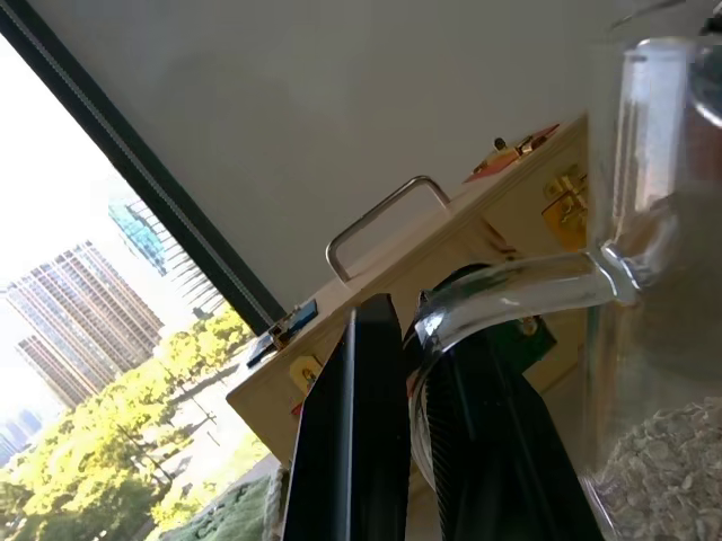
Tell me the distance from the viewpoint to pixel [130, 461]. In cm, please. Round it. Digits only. 111
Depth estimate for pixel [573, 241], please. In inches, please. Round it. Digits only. 11
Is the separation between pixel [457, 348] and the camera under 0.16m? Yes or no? Yes.
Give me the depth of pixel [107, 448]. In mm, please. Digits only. 1088
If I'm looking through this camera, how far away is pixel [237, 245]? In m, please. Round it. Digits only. 0.61
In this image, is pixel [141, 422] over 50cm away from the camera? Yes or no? Yes.
